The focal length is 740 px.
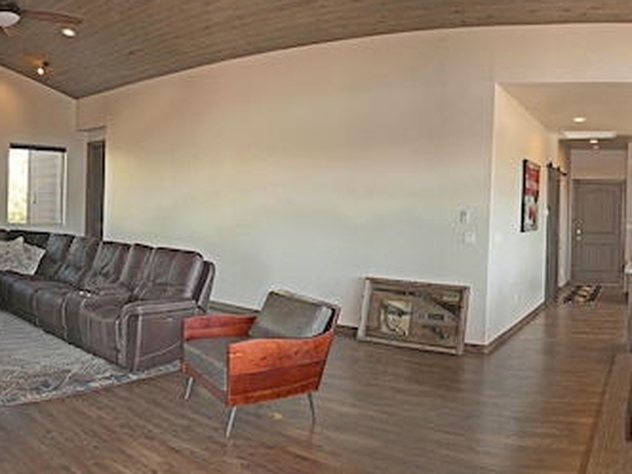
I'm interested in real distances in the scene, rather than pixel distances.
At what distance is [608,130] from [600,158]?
3.14 metres

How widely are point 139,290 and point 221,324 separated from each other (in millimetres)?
1739

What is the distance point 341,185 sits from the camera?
7.87 m

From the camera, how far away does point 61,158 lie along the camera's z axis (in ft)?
40.9

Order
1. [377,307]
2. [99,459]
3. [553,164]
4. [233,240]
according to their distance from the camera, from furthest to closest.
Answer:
[553,164] > [233,240] > [377,307] > [99,459]

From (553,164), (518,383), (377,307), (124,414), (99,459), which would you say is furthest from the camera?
(553,164)

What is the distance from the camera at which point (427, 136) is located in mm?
7322

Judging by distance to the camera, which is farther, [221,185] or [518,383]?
[221,185]

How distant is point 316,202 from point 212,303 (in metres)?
2.17

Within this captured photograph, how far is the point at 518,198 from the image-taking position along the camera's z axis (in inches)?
329

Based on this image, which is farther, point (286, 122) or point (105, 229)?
point (105, 229)

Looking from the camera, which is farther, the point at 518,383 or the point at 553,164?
the point at 553,164

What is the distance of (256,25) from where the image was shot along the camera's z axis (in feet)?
25.2

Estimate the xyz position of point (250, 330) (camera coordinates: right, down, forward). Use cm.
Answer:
(-46, 64, 513)

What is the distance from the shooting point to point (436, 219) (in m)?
7.34

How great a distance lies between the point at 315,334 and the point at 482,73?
11.3 feet

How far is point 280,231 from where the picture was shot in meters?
8.41

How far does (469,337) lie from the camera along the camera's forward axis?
283 inches

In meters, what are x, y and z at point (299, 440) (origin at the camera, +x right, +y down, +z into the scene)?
(-0.10, 1.16, 4.32)

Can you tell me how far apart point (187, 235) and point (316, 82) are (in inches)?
113

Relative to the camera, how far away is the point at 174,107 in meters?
9.81

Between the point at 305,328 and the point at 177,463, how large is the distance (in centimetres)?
125

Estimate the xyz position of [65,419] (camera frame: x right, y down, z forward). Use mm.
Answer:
(-1526, 1121, 4413)
